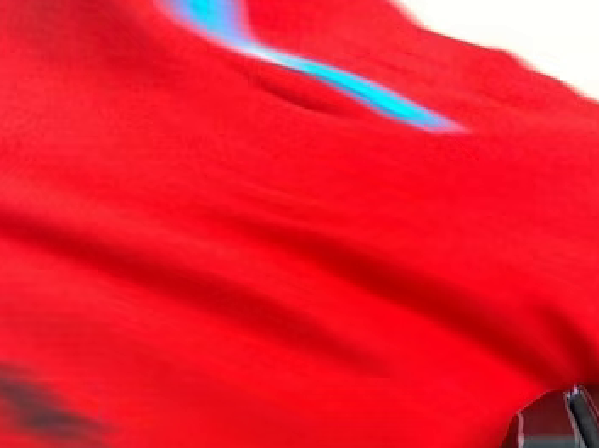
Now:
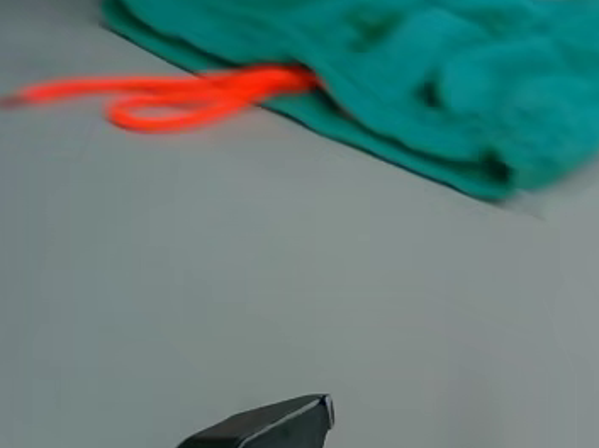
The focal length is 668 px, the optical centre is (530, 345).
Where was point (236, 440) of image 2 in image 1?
on the gripper
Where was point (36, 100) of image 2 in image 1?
out of view
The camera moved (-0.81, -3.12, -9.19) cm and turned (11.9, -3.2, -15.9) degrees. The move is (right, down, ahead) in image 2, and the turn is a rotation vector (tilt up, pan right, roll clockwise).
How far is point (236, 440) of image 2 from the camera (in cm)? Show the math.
Match in image 1: it moves with the camera, so can't triangulate
Depth by eye ≈ 7.3 cm
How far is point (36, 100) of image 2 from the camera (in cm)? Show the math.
Match in image 1: out of view, so can't triangulate
Depth by eye ≈ 28.6 cm
